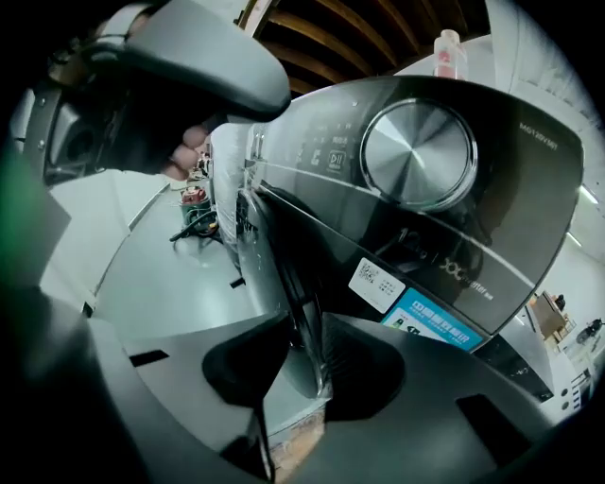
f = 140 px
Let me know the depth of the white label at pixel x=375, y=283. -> About 4.1 in
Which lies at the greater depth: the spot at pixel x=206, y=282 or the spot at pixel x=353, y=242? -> The spot at pixel x=206, y=282
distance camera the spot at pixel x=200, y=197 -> About 46.4 in
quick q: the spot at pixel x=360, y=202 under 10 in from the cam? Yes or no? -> Yes
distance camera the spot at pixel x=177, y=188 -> About 107.0 in
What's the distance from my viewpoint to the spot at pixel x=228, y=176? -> About 27.3 in
